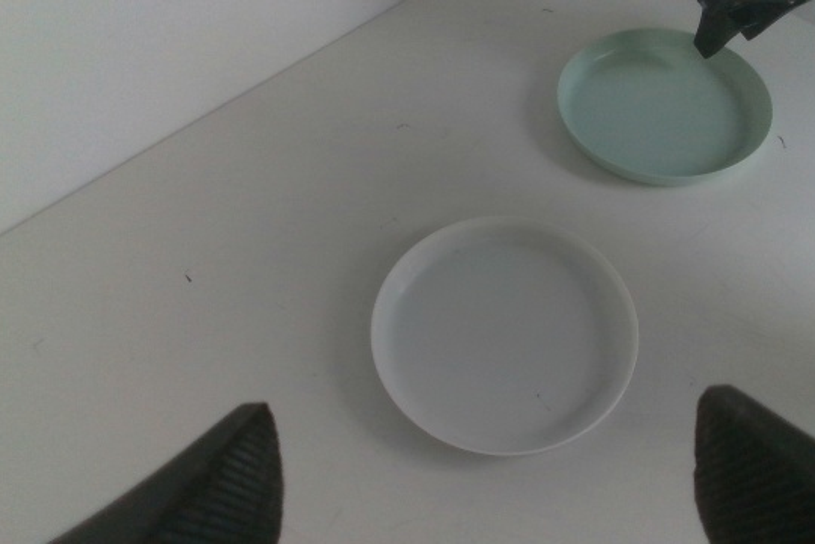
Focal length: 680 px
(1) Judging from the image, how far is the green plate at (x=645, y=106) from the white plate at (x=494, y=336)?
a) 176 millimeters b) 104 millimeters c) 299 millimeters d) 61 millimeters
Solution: c)
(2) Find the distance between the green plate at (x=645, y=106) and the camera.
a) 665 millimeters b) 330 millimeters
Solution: a)
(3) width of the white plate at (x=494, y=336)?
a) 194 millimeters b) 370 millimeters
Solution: a)
